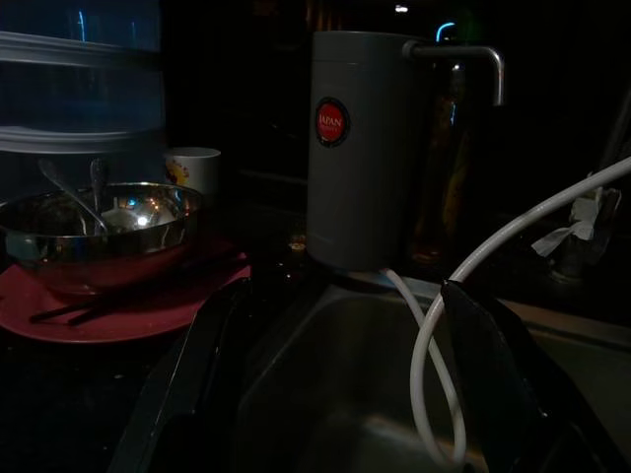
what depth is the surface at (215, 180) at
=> 0.585 metres
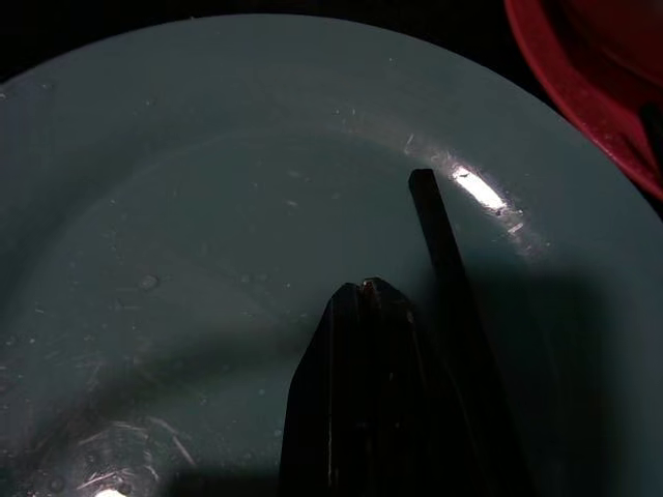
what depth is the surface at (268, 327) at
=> 0.108 metres
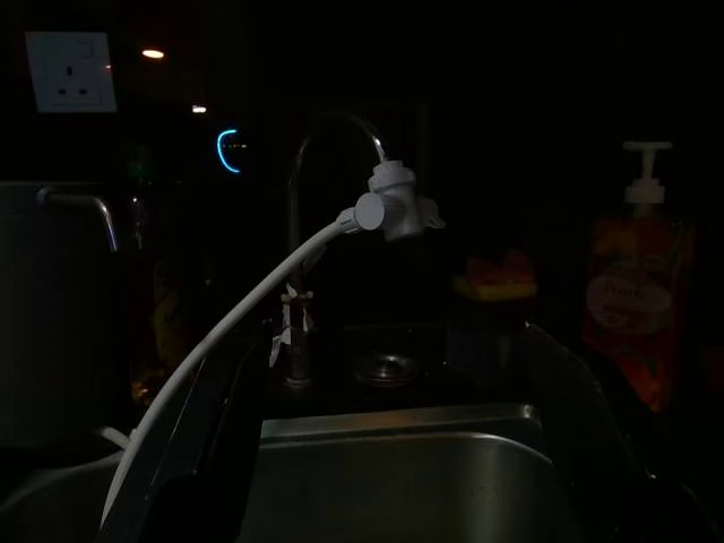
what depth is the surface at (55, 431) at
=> 0.417 metres
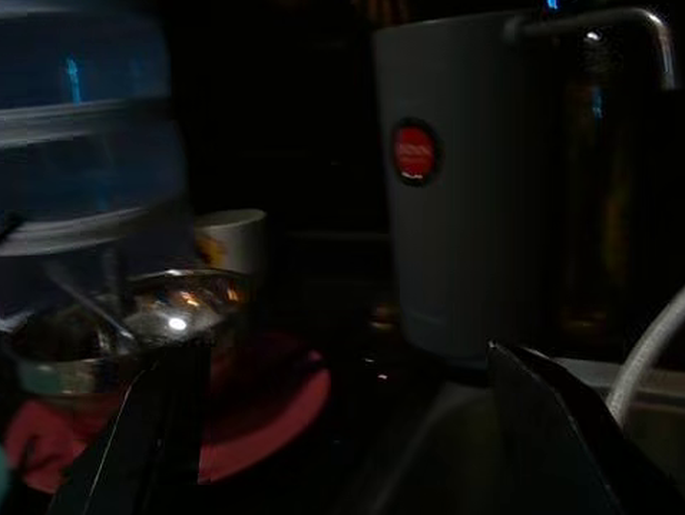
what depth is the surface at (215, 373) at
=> 0.347 metres
